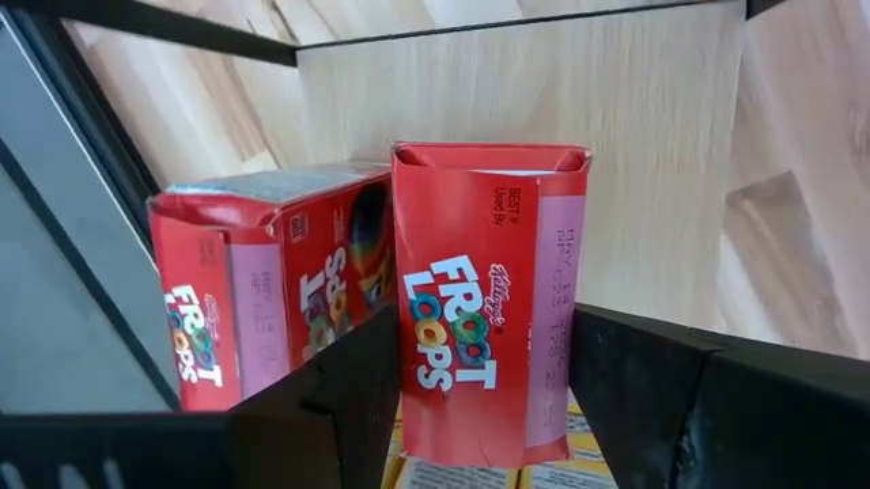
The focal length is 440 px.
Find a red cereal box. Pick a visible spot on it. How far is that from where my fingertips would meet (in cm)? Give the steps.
Where the fingertips would meet: at (480, 325), depth ≈ 11.0 cm
Red cereal box: at (487, 197), depth ≈ 8.3 cm
Forward = object depth - fingertip depth = 8.3 - 11.0 = -2.7 cm
Right of the fingertips ≈ -0.1 cm
Down from the fingertips ≈ -2.9 cm
Total distance = √(forward² + right² + down²) = √((-2.7)² + (-0.1)² + (-2.9)²) = 4.0 cm
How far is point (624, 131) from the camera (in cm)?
18.7
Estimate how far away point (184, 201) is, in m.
0.11
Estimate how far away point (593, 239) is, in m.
0.20
